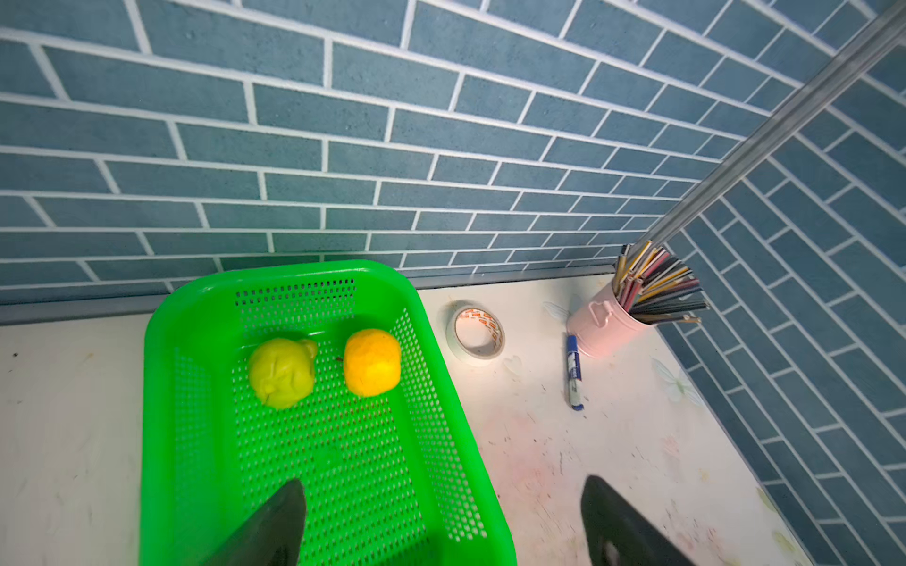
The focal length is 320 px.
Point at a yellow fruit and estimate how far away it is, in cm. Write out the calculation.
Position in the image: (373, 356)
Endpoints: (343, 363), (400, 363)
Span in pixels = 400 - 343 = 57 px
Actual span: about 6.4 cm
Distance from the camera = focal length * actual span / span in pixels = 320 * 6.4 / 57 = 35.9 cm
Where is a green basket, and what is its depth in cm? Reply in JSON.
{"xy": [382, 456], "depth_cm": 38.0}
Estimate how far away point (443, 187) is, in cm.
42.0
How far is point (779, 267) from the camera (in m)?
0.548
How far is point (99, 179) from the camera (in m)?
0.287
